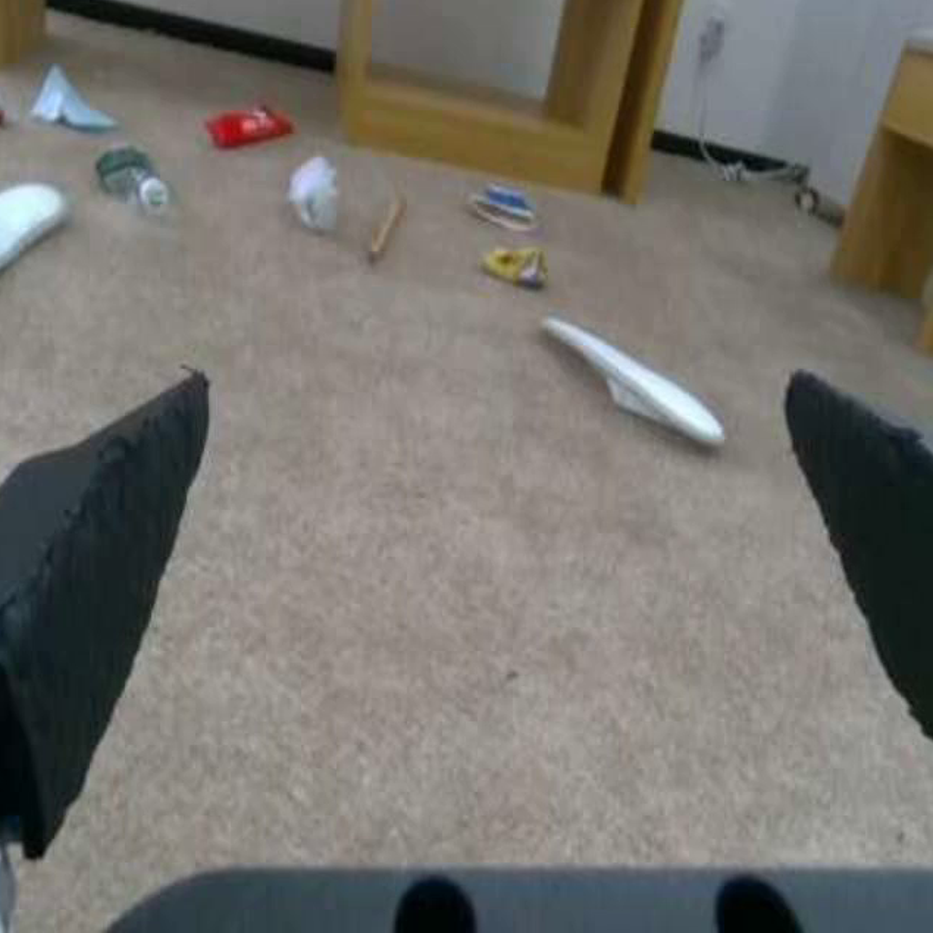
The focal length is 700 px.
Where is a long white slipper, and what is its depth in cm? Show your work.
Position in the image: (633, 384)
Endpoints: (546, 334), (724, 440)
Size in the image = √((724 − 546)² + (440 − 334)²) = 207 px
Real size ≈ 25.8 cm
Depth = focal length × real size ÷ size in the image = 700 × 25.8 ÷ 207 = 87.2 cm
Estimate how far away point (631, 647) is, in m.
0.543
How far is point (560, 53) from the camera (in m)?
1.815
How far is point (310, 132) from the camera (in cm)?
145.5
